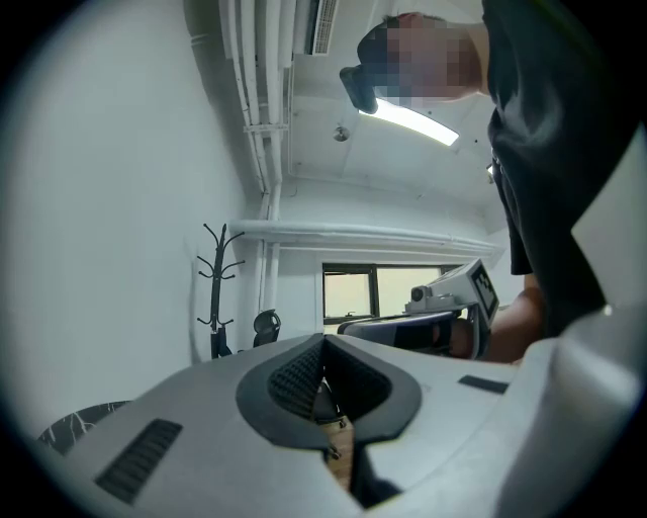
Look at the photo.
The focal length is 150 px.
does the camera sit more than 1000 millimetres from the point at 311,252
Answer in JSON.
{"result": true}
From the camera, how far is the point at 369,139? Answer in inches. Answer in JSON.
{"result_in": 69.4}
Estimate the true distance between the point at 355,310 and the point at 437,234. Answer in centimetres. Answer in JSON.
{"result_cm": 176.1}
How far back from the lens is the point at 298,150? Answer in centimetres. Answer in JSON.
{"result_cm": 195.7}
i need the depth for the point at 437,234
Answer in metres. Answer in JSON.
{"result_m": 2.042}
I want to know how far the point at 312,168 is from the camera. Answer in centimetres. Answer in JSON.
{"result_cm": 228.8}
